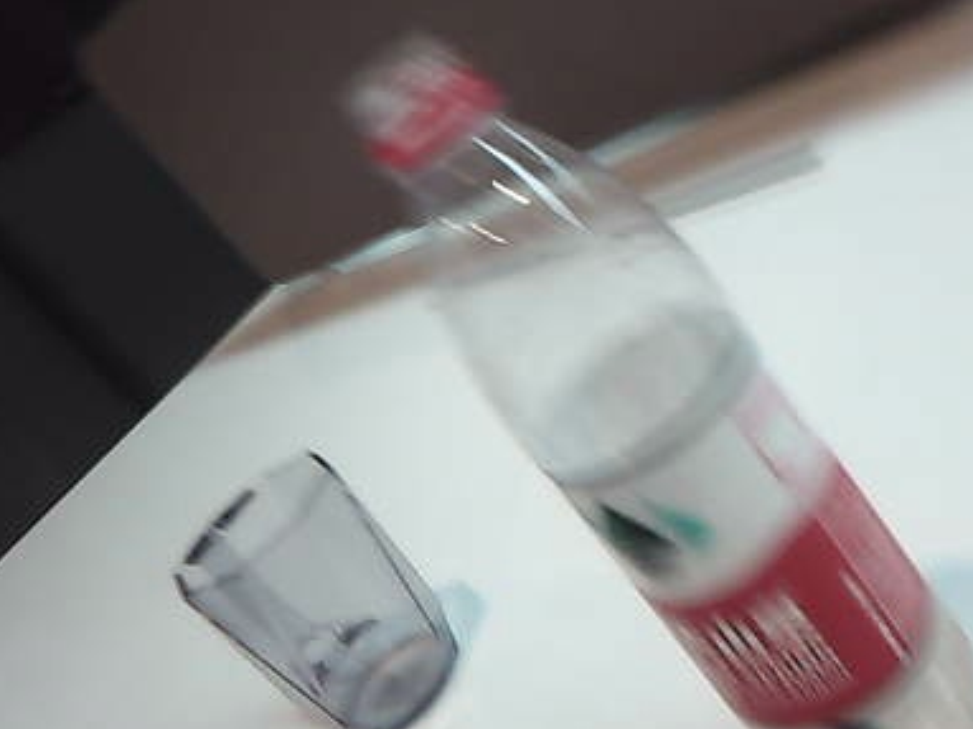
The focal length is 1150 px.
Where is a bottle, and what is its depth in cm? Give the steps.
Position in the image: (704, 516)
Edge pixels: (562, 495), (759, 355)
Span in the image = √((759 - 562)² + (495 - 355)²) = 242 px
Physical span ≈ 5.8 cm
Distance = focal length · physical span / span in the image = 1150 · 5.8 / 242 = 27.6 cm
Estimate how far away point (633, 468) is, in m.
0.265
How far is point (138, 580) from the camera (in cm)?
86.7
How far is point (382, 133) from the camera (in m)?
0.270
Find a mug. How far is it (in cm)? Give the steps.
Position in the image: (326, 598)
Edge pixels: (227, 504), (430, 707)
Span in the image = √((430 - 227)² + (707 - 504)²) = 287 px
Physical span ≈ 12.6 cm
Distance = focal length · physical span / span in the image = 1150 · 12.6 / 287 = 50.5 cm
